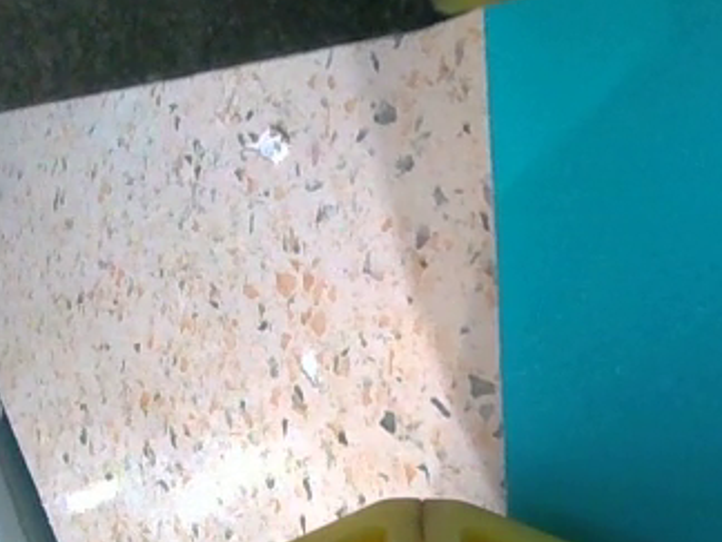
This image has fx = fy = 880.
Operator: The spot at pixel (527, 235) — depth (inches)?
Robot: Looks like 3.6 in.
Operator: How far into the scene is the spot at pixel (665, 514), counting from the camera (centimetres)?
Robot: Roughly 7.9 cm.
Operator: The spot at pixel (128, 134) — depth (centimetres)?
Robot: It's about 18.2 cm away.
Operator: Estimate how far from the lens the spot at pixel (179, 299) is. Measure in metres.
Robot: 0.162 m or so.
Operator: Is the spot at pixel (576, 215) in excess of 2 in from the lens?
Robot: yes
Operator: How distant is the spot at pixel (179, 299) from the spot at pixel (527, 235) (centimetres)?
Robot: They're about 8.7 cm apart.
